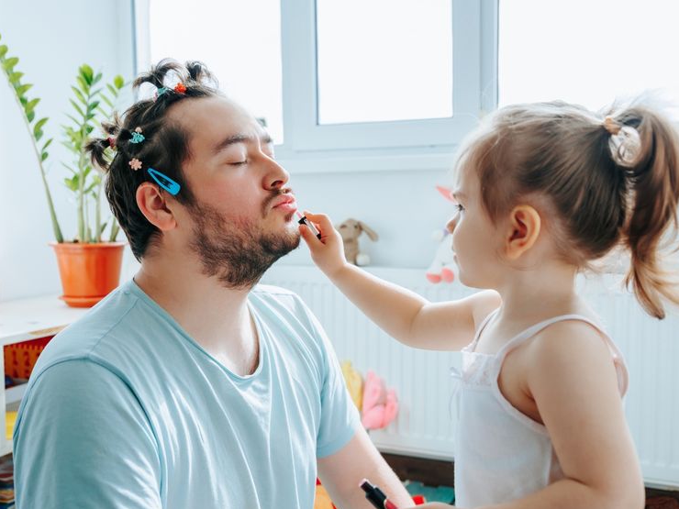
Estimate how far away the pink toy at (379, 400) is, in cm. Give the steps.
Endpoints: (373, 372), (369, 430)
True span: about 17.6 cm
Span in the image = sqrt((373 - 369)^2 + (430 - 372)^2) = 58 px
Focal length: about 740 px
Depth = focal length * true span / span in the image = 740 * 17.6 / 58 = 224.6 cm
